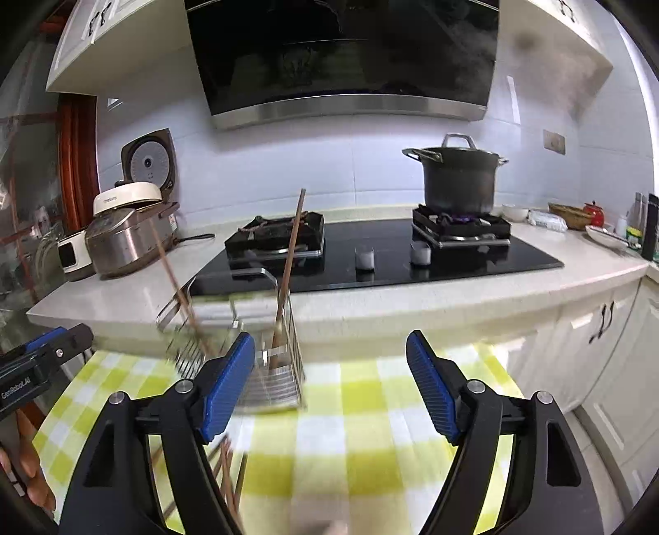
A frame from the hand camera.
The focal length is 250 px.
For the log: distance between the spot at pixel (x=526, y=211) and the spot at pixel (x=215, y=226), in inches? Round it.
46 inches
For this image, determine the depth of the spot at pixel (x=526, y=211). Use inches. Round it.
28 inches
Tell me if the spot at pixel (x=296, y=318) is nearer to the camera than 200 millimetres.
no
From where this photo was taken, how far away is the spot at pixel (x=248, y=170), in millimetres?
807 millimetres
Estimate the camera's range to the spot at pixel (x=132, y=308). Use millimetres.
379 millimetres
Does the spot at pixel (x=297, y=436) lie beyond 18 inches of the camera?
no
